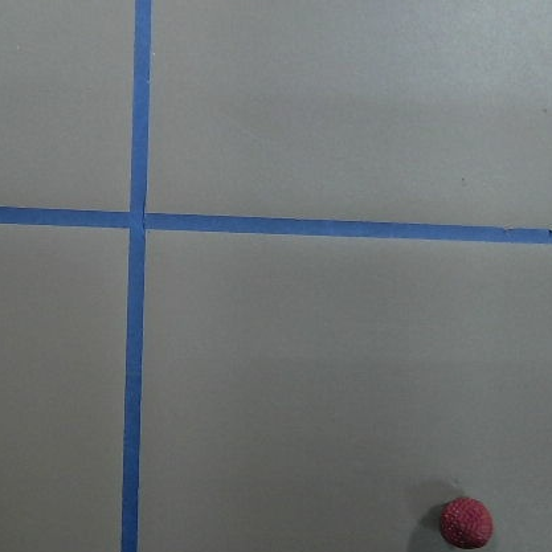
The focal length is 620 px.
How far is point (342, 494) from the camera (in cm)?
38.3
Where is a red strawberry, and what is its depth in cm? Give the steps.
Location: (465, 519)
Edge pixels: (440, 523), (491, 523)
Apparent size = 491 - 440 = 51 px
True size ≈ 2.9 cm
Distance from the camera = focal length * true size / apparent size = 620 * 2.9 / 51 = 35.3 cm
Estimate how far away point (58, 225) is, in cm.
36.8
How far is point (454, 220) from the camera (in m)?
0.388
